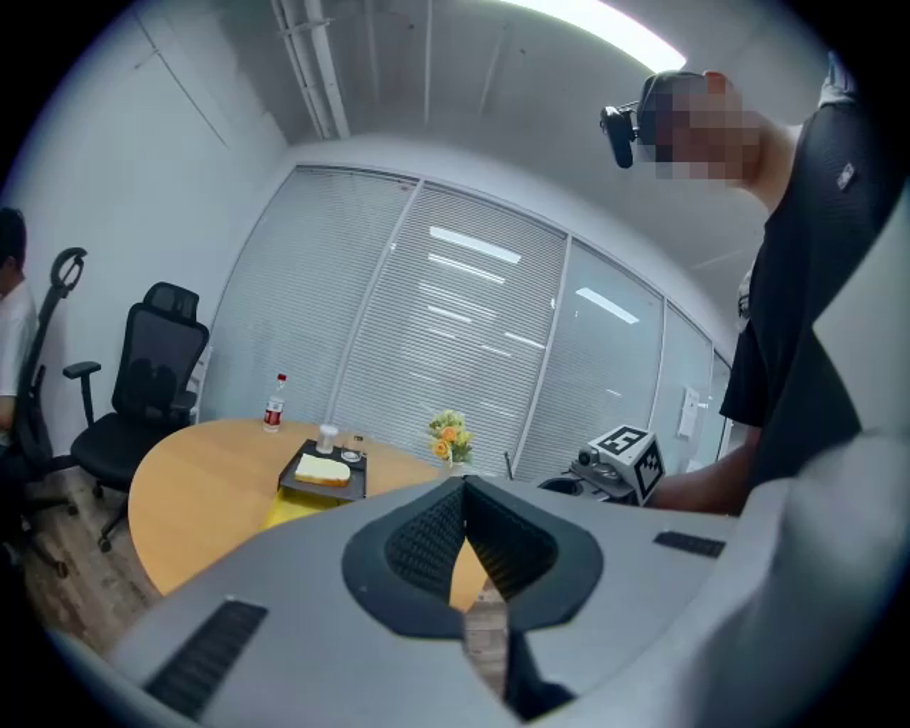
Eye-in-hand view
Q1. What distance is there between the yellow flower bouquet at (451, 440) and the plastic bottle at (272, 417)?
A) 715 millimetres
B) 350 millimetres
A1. A) 715 millimetres

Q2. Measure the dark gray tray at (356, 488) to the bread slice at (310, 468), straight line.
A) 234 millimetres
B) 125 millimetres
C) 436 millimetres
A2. B) 125 millimetres

